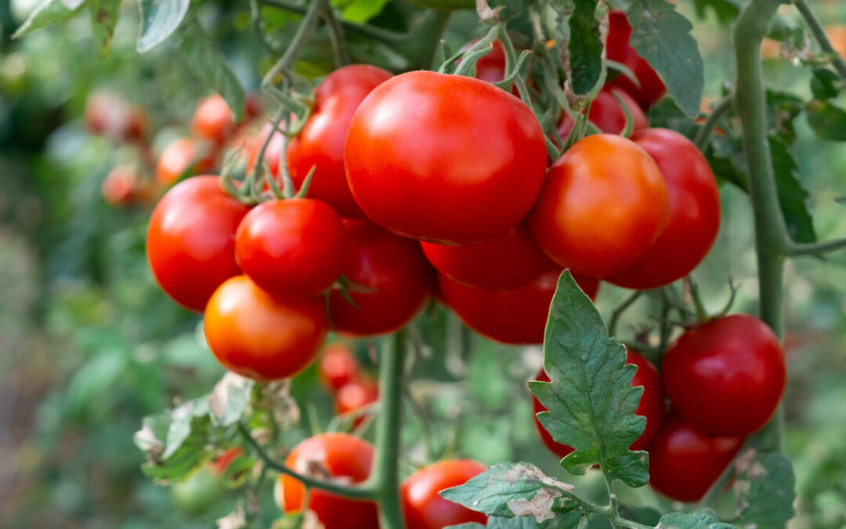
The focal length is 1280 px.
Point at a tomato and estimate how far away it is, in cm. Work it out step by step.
Pixel: (445, 157)
Edges: (347, 144), (543, 172)
Size in pixels = sqrt((543 - 347)^2 + (172 - 144)^2) = 198 px
True size ≈ 7.6 cm
Depth = focal length * true size / size in pixels = 1280 * 7.6 / 198 = 49.1 cm
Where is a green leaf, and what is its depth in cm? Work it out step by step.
Pixel: (590, 389)
Edges: (561, 274), (613, 477)
Size in pixels = sqrt((613 - 561)^2 + (477 - 274)^2) = 210 px
True size ≈ 8.3 cm
Depth = focal length * true size / size in pixels = 1280 * 8.3 / 210 = 50.6 cm
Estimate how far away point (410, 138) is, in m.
0.491
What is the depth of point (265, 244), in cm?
56.5
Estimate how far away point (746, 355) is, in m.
0.613
